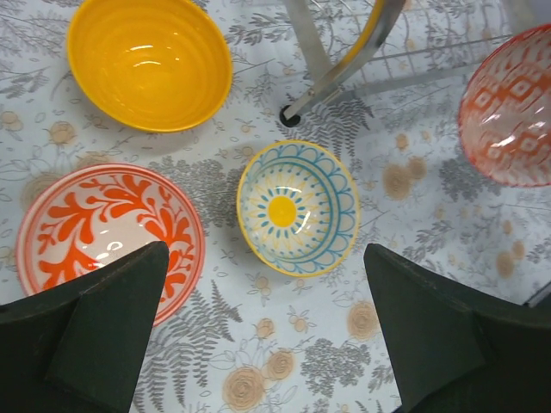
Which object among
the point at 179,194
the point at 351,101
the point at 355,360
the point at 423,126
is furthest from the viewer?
the point at 423,126

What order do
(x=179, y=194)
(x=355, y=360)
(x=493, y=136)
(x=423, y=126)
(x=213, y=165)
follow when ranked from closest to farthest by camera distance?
(x=179, y=194) → (x=493, y=136) → (x=213, y=165) → (x=355, y=360) → (x=423, y=126)

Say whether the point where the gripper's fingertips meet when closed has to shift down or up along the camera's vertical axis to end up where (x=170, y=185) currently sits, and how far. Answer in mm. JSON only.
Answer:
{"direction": "up", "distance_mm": 35}

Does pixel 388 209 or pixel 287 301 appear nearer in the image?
pixel 287 301

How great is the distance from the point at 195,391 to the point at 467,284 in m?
0.365

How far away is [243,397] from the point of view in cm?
31.0

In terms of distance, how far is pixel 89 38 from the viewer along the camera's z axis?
0.867 feet

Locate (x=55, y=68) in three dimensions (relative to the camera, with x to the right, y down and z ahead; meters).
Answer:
(-0.182, -0.120, 0.284)

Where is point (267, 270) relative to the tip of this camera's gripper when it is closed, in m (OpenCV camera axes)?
(0.000, 0.042, 0.186)

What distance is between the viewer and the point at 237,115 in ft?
1.130

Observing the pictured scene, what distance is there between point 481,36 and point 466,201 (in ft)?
0.905

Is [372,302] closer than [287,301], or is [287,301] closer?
[287,301]

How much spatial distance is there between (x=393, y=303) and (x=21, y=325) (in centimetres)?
10.5

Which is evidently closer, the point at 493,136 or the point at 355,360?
the point at 493,136

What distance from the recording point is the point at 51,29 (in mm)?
287

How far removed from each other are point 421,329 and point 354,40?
411 millimetres

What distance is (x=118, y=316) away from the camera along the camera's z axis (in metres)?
0.102

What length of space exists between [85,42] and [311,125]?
227 millimetres

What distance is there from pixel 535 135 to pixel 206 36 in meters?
0.281

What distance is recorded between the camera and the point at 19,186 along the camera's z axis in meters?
0.264

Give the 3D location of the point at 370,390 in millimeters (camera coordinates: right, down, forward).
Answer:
(111, 197, 365)

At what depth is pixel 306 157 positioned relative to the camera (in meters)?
0.320

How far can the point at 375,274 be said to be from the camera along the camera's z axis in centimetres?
13.5

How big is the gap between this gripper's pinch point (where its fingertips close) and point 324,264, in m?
0.167

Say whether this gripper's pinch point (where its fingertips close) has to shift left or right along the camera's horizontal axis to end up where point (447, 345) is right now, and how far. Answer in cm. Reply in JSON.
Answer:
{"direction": "right", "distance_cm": 4.5}

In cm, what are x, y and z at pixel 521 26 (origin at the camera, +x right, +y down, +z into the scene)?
(43.2, -31.4, 57.2)

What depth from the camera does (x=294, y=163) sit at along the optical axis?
328 mm
